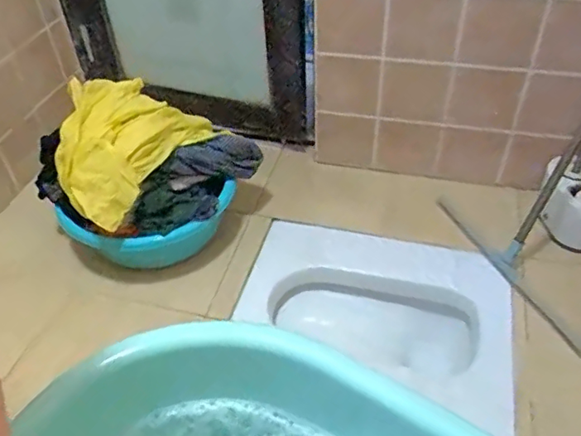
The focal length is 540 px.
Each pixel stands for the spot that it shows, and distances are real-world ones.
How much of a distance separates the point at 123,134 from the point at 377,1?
56.0 cm

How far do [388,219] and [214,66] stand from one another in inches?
24.41

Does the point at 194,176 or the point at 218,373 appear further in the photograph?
the point at 194,176

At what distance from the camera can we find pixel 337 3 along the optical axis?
3.738 feet

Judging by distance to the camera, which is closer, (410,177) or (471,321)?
(471,321)

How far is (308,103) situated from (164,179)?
44.9cm

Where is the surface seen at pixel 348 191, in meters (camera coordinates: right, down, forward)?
(0.150, -0.070, 1.402)

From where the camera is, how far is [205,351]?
1.951 ft

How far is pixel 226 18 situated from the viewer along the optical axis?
1345mm

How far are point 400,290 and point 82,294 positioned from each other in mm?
661

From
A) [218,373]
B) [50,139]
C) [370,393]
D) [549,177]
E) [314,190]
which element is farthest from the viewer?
[314,190]

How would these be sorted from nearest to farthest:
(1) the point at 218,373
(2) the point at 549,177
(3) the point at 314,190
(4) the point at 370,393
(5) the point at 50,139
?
(4) the point at 370,393 < (1) the point at 218,373 < (5) the point at 50,139 < (2) the point at 549,177 < (3) the point at 314,190

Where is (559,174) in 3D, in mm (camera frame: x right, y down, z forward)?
(624, -101, 1244)

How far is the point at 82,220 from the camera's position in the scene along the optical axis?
104.6 cm

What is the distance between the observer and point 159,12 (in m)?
1.424

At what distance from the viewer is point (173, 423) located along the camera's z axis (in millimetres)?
617

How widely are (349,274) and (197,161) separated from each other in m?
0.409

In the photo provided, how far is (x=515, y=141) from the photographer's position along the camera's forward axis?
4.303 feet

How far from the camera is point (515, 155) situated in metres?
1.314

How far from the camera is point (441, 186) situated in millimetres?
1396

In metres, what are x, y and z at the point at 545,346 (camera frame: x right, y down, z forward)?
(0.488, 0.246, 1.025)

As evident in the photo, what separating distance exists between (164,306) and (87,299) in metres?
0.150

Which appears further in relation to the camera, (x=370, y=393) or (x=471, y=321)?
(x=471, y=321)
